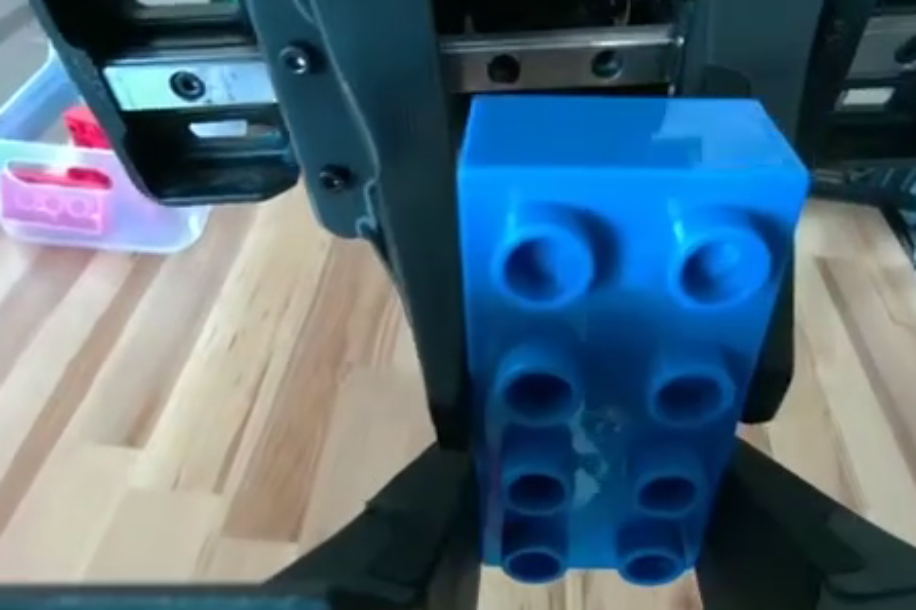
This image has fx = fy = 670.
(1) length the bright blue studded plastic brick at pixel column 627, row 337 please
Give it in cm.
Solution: 6.3 cm.
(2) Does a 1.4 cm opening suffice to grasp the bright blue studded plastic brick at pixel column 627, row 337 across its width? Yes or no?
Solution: No.
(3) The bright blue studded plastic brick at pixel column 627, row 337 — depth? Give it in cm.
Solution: 7.4 cm.
